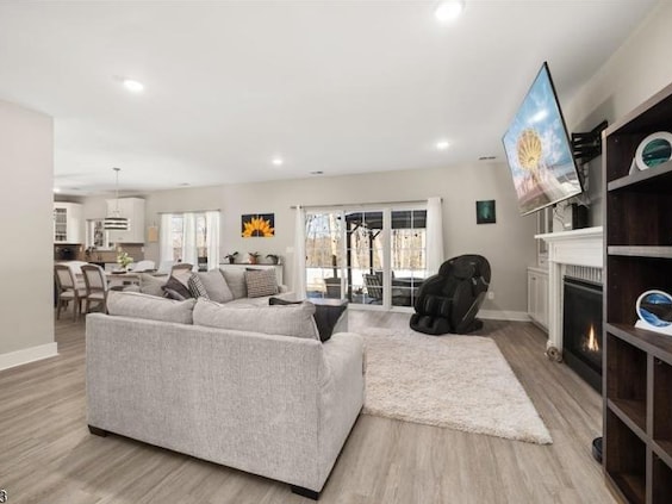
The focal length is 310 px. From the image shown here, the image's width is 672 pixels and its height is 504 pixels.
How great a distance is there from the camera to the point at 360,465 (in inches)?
65.8

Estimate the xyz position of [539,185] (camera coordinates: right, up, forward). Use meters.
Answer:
(1.80, 0.59, 2.85)

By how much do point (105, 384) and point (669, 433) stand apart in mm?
2661

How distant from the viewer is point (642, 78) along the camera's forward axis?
212cm

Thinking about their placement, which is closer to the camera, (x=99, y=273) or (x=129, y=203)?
(x=99, y=273)

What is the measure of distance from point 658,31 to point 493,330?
3492 millimetres

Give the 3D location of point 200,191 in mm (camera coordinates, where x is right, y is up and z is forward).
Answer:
(-3121, 1393, 6998)

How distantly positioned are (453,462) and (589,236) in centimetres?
209

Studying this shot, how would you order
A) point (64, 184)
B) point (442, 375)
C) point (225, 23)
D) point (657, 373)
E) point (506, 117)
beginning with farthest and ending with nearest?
point (64, 184)
point (506, 117)
point (442, 375)
point (225, 23)
point (657, 373)

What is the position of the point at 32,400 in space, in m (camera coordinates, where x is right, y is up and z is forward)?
(-2.32, -1.14, 2.27)

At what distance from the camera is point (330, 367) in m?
1.61

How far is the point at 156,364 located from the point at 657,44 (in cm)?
348

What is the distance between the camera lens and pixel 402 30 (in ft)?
6.71

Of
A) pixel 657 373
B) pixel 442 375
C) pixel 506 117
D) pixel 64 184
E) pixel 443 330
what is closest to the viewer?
pixel 657 373

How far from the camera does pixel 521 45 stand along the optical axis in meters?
2.24

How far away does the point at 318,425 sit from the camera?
140cm

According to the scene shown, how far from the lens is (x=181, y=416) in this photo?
1.62m

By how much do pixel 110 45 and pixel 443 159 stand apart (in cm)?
439

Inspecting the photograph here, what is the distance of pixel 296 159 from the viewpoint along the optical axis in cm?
488

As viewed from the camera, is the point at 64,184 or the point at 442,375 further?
the point at 64,184

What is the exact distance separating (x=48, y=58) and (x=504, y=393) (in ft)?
14.2

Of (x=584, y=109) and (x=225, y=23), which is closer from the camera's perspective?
(x=225, y=23)

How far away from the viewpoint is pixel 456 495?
4.86 ft
